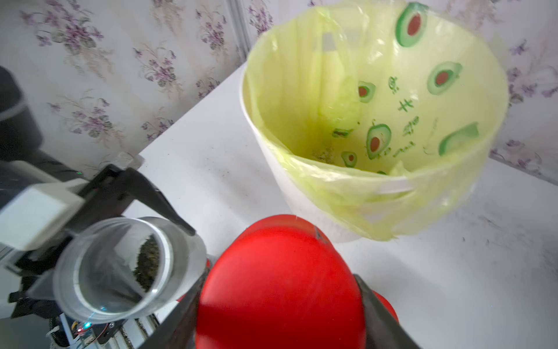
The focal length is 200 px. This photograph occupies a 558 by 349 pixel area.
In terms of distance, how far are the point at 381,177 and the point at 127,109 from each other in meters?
0.722

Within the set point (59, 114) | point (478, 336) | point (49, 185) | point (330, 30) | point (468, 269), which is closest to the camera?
point (49, 185)

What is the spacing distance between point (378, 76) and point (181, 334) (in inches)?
14.21

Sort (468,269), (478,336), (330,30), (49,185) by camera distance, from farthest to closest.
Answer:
1. (468,269)
2. (478,336)
3. (330,30)
4. (49,185)

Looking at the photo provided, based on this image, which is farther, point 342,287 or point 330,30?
point 330,30

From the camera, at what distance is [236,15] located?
0.690 m

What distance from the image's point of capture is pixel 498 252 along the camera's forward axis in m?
0.367

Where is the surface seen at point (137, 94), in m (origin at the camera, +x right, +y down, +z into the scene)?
(-0.436, -0.223, 0.591)

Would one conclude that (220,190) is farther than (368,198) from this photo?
Yes

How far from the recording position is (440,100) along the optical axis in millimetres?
245

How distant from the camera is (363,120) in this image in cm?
38.0

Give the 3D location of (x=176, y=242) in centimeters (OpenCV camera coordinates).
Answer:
(-8.4, 5.2, 15.7)

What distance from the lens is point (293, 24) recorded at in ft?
0.904

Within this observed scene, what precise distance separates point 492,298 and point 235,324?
488mm

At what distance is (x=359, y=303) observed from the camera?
0.255 feet

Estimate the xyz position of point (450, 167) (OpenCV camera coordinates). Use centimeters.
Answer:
(12.5, -0.4, 14.4)

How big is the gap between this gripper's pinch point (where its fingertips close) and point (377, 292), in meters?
0.356

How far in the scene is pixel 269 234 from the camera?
7.9 centimetres

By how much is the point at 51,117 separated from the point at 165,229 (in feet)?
1.944

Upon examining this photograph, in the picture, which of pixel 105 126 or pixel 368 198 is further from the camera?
pixel 105 126

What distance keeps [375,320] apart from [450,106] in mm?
254

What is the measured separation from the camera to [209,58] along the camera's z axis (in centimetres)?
71.1

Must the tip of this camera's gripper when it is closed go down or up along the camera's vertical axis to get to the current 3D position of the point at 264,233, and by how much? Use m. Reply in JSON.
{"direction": "up", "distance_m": 0.028}

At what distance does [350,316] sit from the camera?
0.073 m

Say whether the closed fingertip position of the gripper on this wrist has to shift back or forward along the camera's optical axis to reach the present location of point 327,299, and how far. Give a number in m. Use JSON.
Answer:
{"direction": "back", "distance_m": 0.023}

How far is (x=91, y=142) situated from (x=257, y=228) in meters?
0.723

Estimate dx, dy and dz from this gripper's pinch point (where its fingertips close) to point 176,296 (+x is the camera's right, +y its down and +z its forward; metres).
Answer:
(-0.086, 0.043, 0.065)
